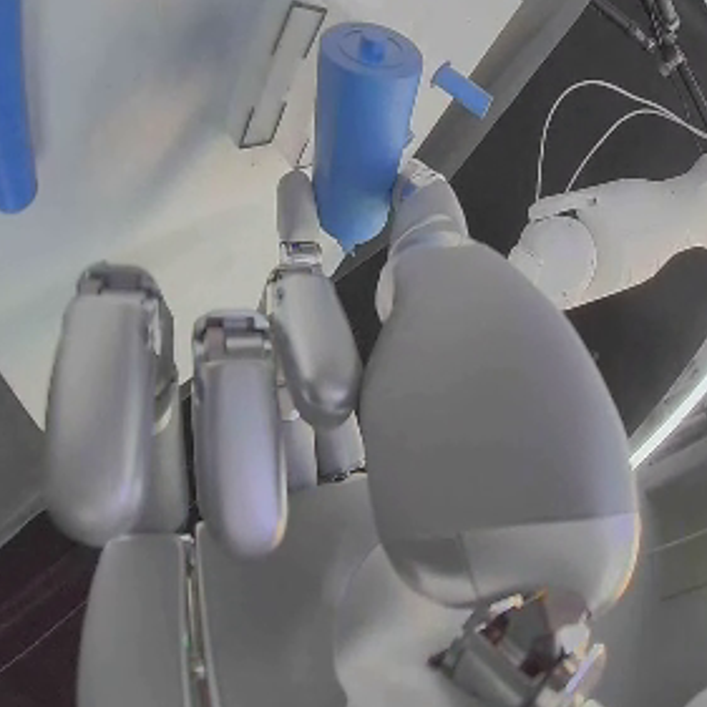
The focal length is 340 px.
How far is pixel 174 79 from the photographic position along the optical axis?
8.8 centimetres

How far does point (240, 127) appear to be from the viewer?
12.0 cm

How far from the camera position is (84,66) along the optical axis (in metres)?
0.062

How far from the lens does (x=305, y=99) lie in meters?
0.126

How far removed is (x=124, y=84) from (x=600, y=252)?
42.3cm

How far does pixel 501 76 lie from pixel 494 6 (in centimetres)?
20.9

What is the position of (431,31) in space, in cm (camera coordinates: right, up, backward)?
(4.8, 15.7, -16.5)

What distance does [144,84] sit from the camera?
8.1 centimetres

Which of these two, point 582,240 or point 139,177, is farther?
point 582,240

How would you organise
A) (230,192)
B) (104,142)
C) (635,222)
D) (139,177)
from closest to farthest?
(104,142), (139,177), (230,192), (635,222)

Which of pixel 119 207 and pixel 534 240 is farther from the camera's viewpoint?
pixel 534 240

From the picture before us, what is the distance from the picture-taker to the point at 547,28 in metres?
0.339

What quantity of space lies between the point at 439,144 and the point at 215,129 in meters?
0.358

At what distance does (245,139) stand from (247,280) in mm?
156

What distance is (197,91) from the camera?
9.9 cm

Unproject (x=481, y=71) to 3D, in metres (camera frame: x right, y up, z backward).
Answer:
(0.139, 0.238, -0.293)

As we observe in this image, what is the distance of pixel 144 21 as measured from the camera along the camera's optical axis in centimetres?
6.5

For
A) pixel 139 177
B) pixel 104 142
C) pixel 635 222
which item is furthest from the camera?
pixel 635 222

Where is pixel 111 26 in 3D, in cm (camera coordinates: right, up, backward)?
(-6.7, 6.6, -5.9)

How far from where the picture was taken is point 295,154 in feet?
0.487

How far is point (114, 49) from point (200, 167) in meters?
0.067

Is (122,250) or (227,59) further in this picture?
(122,250)

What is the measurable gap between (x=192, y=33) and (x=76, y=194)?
0.200 feet
